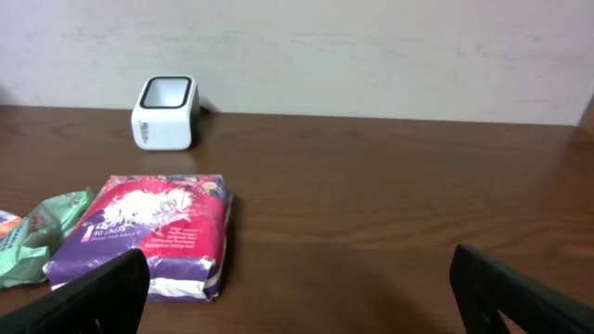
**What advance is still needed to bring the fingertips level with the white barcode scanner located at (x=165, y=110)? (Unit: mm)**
371 millimetres

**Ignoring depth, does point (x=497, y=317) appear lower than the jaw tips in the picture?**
Yep

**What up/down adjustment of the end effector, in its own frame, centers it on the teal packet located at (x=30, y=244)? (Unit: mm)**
Down by 93 millimetres

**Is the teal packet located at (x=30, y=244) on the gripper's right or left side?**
Left

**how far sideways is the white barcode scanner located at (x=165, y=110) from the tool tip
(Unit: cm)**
Left by 19.6 centimetres

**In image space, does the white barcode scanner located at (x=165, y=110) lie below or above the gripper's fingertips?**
Above

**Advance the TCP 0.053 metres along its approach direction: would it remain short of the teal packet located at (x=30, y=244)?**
Yep

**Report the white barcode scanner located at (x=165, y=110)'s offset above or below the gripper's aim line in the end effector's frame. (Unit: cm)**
Down by 4.1 centimetres

